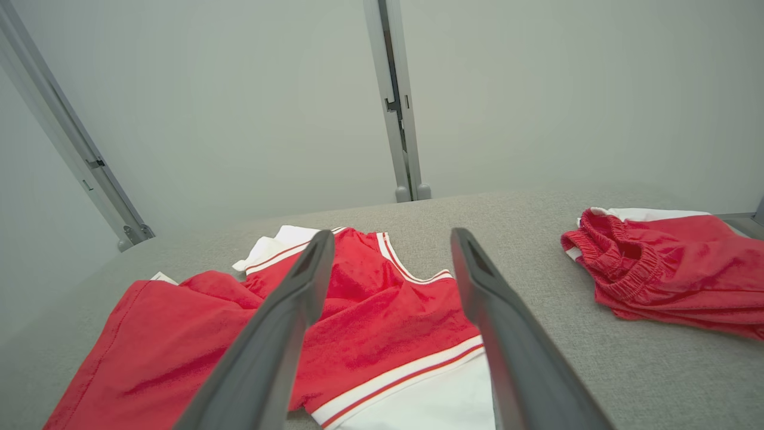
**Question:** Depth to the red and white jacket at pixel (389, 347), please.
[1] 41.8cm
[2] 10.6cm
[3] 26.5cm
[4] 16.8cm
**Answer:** 3

